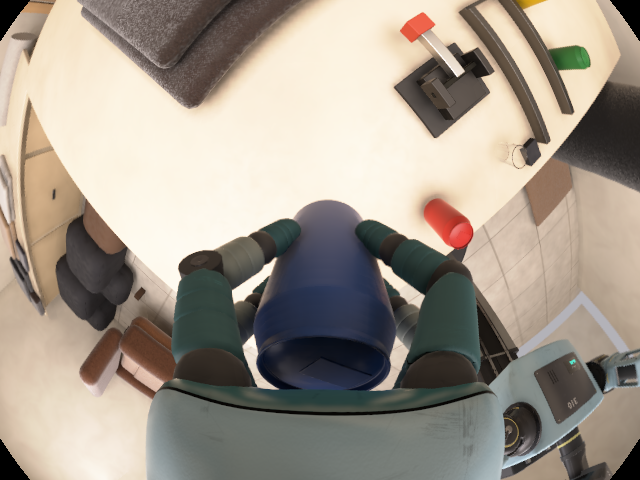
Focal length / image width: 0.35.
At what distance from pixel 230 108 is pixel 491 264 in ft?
6.051

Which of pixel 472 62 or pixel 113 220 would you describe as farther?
pixel 113 220

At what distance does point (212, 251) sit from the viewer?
0.081 meters

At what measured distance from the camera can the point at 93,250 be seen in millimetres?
1012

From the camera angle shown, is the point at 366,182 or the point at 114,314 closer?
the point at 366,182

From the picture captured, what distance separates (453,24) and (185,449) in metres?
0.567

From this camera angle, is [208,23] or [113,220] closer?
[208,23]

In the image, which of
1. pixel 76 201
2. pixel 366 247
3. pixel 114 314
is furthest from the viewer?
pixel 114 314

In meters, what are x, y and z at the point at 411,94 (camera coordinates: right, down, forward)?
(0.157, -0.250, 0.312)

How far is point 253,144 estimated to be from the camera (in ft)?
1.247

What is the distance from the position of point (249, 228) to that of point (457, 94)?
473 mm

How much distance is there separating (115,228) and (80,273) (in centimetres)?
140.4

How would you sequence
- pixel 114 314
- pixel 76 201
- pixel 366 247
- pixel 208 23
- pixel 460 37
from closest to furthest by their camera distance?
pixel 366 247 < pixel 208 23 < pixel 460 37 < pixel 76 201 < pixel 114 314

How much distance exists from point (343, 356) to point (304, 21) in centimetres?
46.8

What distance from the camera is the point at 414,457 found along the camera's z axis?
0.76 inches

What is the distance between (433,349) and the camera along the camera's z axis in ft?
0.142

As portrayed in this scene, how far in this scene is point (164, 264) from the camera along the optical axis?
1.718ft

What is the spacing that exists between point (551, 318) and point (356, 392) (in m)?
3.617

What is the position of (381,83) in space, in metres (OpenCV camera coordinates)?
(0.107, -0.271, 0.318)

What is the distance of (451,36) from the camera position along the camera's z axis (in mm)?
252

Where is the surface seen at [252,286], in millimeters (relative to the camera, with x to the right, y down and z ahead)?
(-166, 115, 534)

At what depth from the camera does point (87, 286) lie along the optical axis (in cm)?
110.4

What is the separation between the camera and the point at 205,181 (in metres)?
0.415
